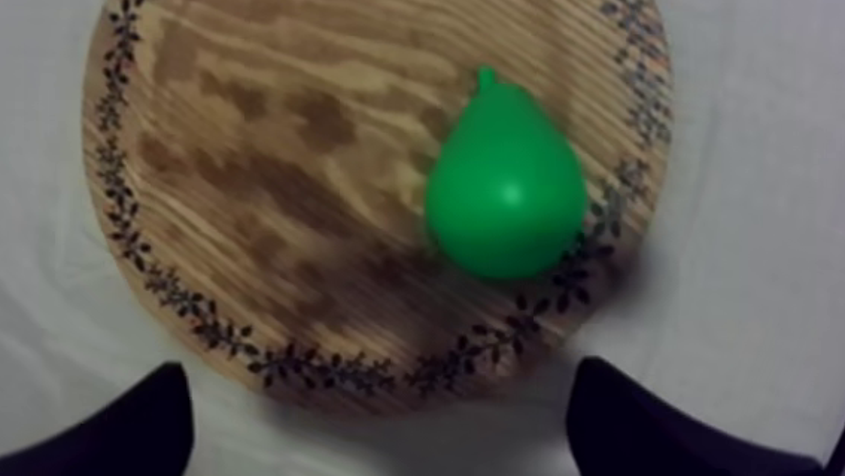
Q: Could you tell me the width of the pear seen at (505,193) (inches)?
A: 2.7 inches
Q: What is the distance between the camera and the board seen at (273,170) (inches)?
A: 12.1 inches
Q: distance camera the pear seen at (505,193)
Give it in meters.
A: 0.226 meters
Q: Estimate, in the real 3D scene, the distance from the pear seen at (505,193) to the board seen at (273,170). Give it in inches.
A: 5.3 inches
